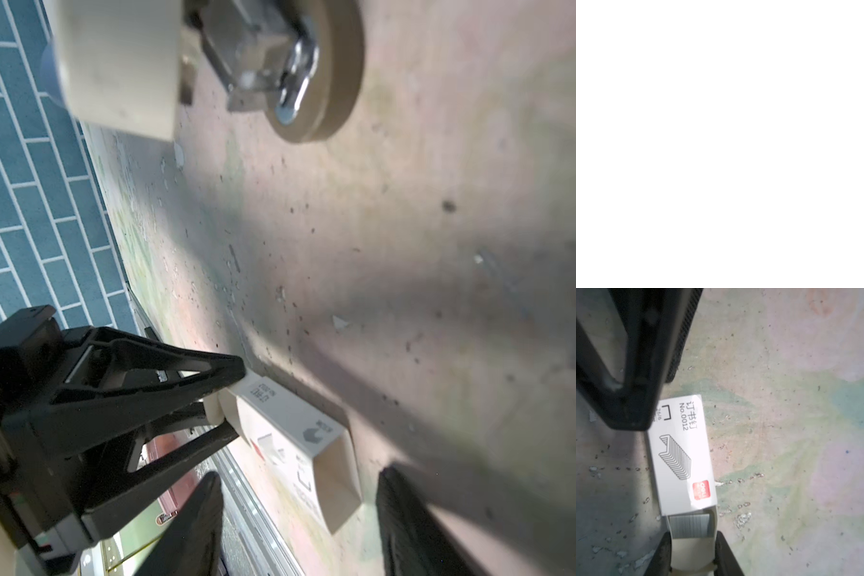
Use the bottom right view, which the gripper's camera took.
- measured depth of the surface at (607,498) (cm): 8.7
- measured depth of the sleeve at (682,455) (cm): 8.3
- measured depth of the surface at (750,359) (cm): 10.6
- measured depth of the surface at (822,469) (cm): 11.3
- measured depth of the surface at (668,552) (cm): 7.0
